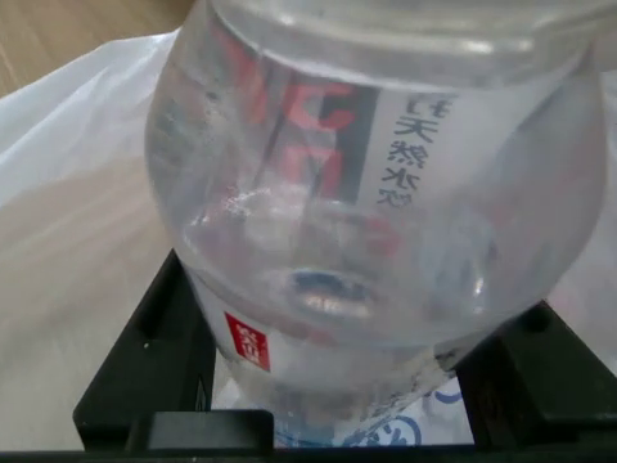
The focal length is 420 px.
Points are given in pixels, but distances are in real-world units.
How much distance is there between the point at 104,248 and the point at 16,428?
0.340 ft

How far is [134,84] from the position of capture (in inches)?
12.91

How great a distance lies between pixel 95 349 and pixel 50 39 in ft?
0.967

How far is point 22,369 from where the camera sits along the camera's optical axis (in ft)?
0.691

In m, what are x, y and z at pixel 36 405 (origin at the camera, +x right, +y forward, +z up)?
(-0.138, 0.202, -0.088)

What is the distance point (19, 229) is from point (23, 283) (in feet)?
0.131

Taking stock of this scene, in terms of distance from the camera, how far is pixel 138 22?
37.4 centimetres

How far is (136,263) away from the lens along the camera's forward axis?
24.6 cm

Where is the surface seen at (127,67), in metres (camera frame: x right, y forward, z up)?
(-0.151, 0.339, 0.137)

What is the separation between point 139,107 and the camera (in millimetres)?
316

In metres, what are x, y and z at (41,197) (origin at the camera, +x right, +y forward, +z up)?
(-0.178, 0.267, 0.023)

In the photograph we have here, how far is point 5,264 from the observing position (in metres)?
0.241

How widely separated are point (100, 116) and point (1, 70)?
11.0 centimetres

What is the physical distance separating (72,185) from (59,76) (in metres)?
0.120

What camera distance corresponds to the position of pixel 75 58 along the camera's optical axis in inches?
13.45

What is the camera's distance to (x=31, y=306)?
0.750 ft

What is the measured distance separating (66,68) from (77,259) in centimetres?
18.7

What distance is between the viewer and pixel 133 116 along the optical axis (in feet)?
1.019
